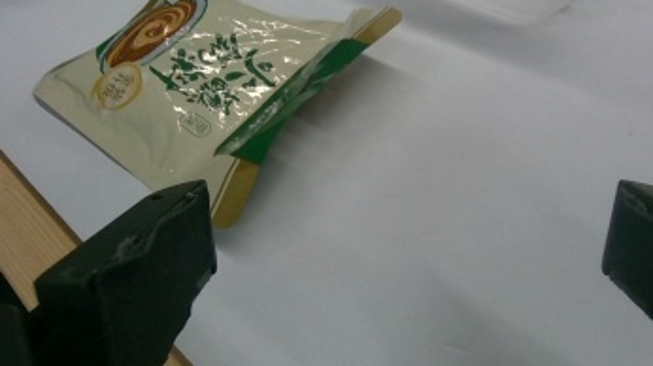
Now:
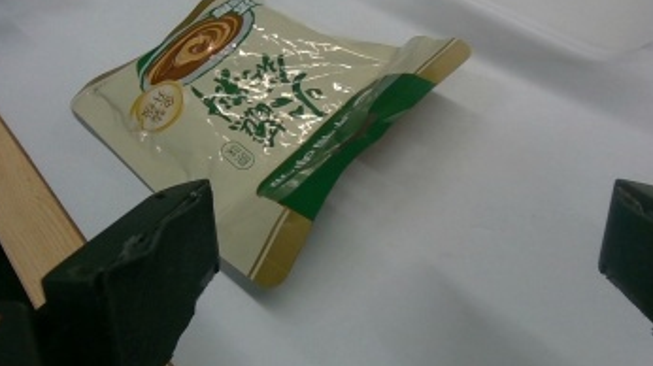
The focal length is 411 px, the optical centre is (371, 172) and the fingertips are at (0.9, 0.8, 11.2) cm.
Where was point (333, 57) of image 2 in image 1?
[282, 34]
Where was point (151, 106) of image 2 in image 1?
[112, 86]
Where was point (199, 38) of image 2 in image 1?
[155, 23]
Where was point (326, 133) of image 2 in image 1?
[276, 99]
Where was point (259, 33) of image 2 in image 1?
[212, 15]
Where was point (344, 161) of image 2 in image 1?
[284, 117]
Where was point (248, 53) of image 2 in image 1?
[202, 34]
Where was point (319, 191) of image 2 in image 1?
[264, 142]
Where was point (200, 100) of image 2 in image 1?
[159, 78]
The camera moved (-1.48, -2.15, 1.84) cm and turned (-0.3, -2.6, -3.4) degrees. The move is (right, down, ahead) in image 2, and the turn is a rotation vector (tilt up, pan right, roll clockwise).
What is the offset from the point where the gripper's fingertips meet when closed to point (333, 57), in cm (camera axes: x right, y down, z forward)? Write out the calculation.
In image 1: (282, 34)
Lens distortion: small
Without the rotation = (282, 34) rotated by (0.3, 2.6, 3.4) degrees = (310, 28)
Parallax in y = 28 − 57 = -29 px
Pixels from centre = 28 − 172 = -144 px
Depth = (focal length × move down − pixels from centre × move ahead) ÷ parallax = (411 × (-2.15) − (-144) × 1.84) ÷ (-29) = (-883.65 − (-264.96)) ÷ (-29) = -618.69 ÷ (-29) = 21.3 cm
Right of the camera = (x − centre x) × depth ÷ focal length = (333 − 371) × 21.3 ÷ 411 = -2.0 cm
Down from the camera = (y − centre y) × depth ÷ focal length = (57 − 172) × 21.3 ÷ 411 = -6.0 cm
From the fingertips = (right, down, depth) − fingertips = (-2.0, -6.0, 21.3) − (0.9, 0.8, 11.2) = (-2.9, -6.8, 10.1) cm
Between the fingers? no
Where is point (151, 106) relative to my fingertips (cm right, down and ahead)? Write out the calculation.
In image 1: (112, 86)
Lens distortion: small
Without the rotation = (112, 86) rotated by (0.3, 2.6, 3.4) degrees = (142, 72)
Parallax in y = 72 − 106 = -34 px
Pixels from centre = 72 − 172 = -100 px
Depth = (focal length × move down − pixels from centre × move ahead) ÷ parallax = (411 × (-2.15) − (-100) × 1.84) ÷ (-34) = (-883.65 − (-184)) ÷ (-34) = -699.65 ÷ (-34) = 20.6 cm
Right of the camera = (x − centre x) × depth ÷ focal length = (151 − 371) × 20.6 ÷ 411 = -11.0 cm
Down from the camera = (y − centre y) × depth ÷ focal length = (106 − 172) × 20.6 ÷ 411 = -3.3 cm
From the fingertips = (right, down, depth) − fingertips = (-11.0, -3.3, 20.6) − (0.9, 0.8, 11.2) = (-11.9, -4.1, 9.4) cm
Between the fingers? no
